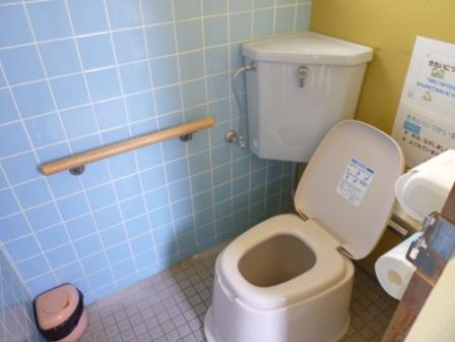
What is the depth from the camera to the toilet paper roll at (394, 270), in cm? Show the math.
Opposite edges: (418, 231), (388, 295)
Physical size across the view ≈ 13.9 cm
Size in the image = √((418 − 388)² + (295 − 231)²) = 71 px
Focal length ≈ 330 px
Distance = focal length × physical size ÷ size in the image = 330 × 13.9 ÷ 71 = 64.6 cm
